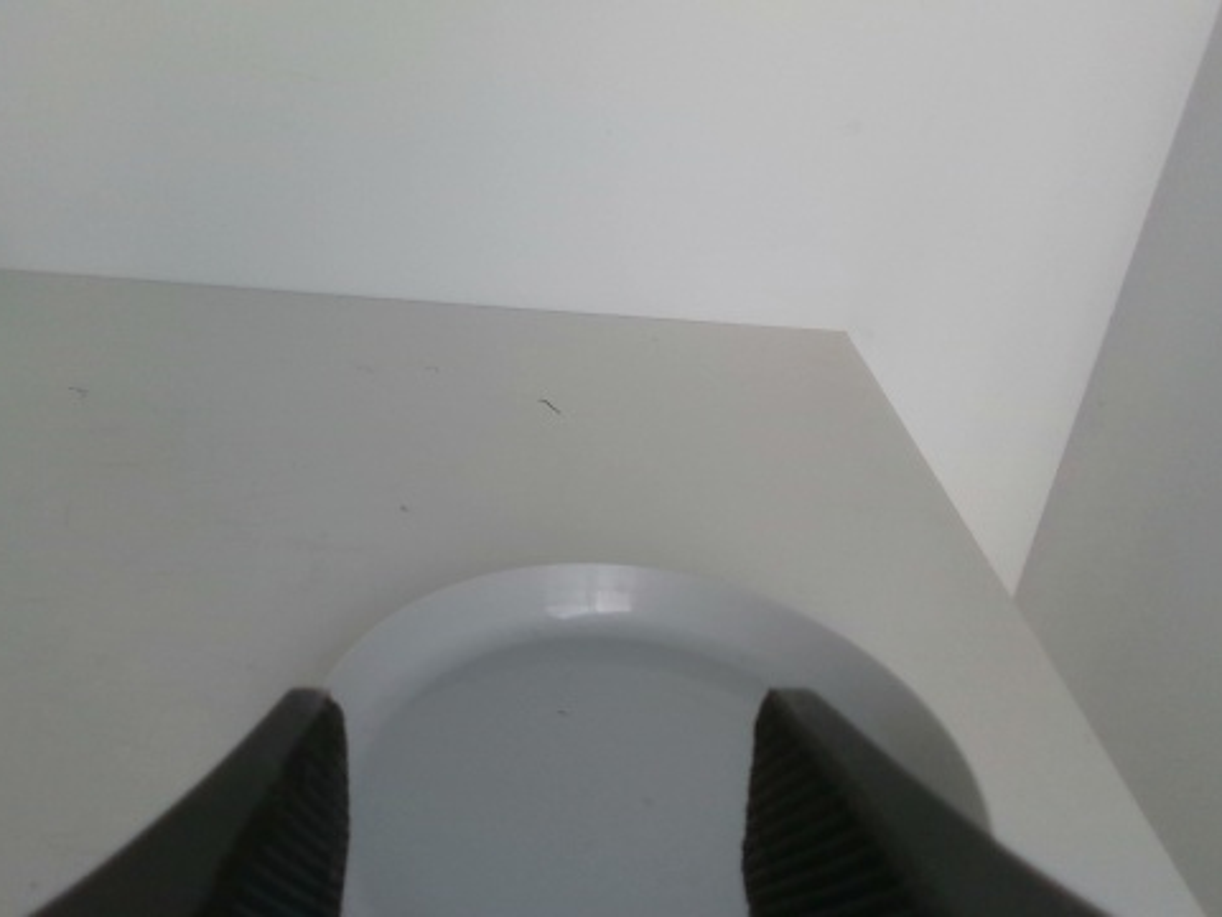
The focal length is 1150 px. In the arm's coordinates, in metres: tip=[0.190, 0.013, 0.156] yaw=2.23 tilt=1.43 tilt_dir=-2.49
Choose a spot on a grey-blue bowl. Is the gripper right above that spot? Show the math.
Grey-blue bowl: at (650, 689)
Where the gripper would land: below the picture
Gap right in the picture ~ 0.051 m
Gap up in the picture ~ 0.198 m
Picture right, in the arm's axes = (cos(yaw), sin(yaw)) = (cos(2.23), sin(2.23)) = (-0.612, 0.790)
Picture up, in the arm's axes = (-sin(yaw), cos(yaw)) = (-0.790, -0.612)
Move = gap right * picture right + gap up * picture up = 0.051 * (-0.612, 0.790) + 0.198 * (-0.790, -0.612) = (-0.188, -0.081) m
Target = tip + move = (0.190, 0.013) + (-0.188, -0.081) = (0.002, -0.068) m
Distance to move = sqrt((-0.188)**2 + (-0.081)**2) = 0.205 m
Lined up (within 0.02 m)? 0.205 >= 0.02, so no
